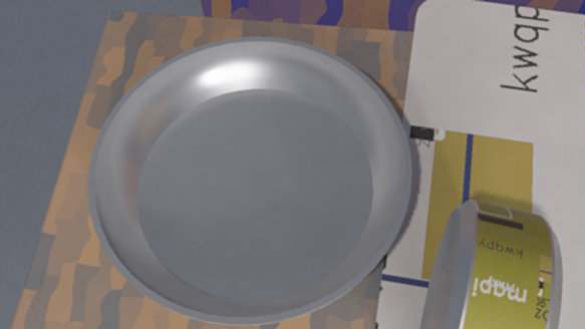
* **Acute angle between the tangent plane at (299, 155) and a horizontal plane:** 0°
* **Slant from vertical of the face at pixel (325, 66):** 19°
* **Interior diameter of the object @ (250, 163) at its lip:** 14 centimeters
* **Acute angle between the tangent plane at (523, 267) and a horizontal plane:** 10°
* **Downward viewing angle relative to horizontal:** 62°
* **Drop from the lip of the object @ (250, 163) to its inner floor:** 2 centimeters
